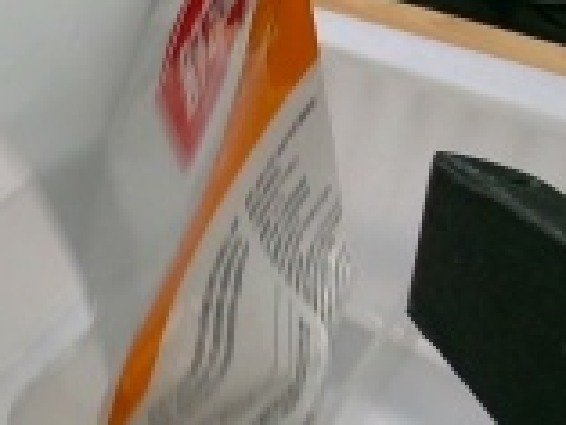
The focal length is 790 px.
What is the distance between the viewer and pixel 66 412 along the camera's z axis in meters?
0.182

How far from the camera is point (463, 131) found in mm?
235

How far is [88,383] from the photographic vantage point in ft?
0.610

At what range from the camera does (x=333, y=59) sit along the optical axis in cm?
24.4

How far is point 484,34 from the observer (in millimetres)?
489

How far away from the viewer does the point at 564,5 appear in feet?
6.322

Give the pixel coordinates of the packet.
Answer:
[214, 228]

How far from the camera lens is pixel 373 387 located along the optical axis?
264 millimetres

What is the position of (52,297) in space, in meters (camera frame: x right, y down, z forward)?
(-0.073, 0.027, 0.241)

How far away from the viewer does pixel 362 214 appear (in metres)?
0.260
